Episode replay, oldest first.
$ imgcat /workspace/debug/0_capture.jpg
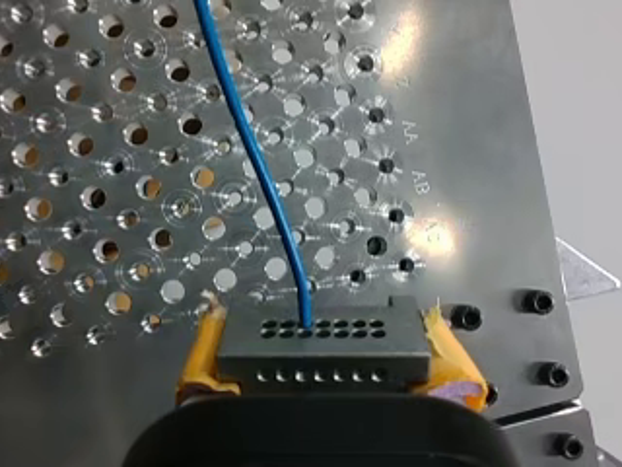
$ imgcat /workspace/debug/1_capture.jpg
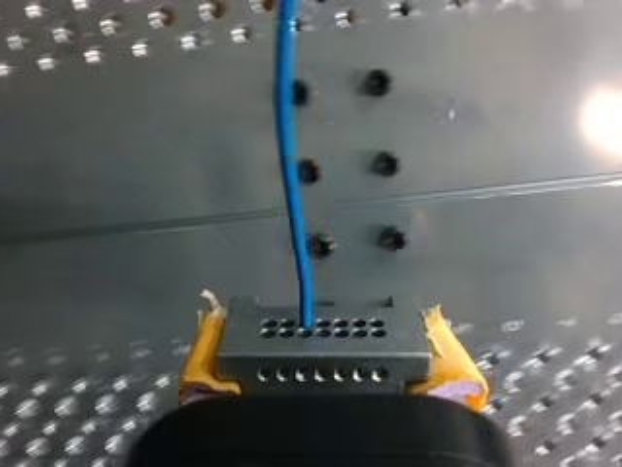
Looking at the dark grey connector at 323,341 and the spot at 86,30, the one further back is the spot at 86,30.
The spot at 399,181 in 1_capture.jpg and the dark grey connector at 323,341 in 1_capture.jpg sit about 119 mm from each other.
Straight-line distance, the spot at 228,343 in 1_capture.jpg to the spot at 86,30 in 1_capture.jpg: 165 mm.
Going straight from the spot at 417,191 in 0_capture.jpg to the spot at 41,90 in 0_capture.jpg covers 144 mm.
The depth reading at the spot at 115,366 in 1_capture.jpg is 260 mm.
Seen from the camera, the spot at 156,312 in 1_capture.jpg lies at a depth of 253 mm.
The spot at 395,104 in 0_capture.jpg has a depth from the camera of 229 mm.
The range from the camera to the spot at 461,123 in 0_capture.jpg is 232 mm.
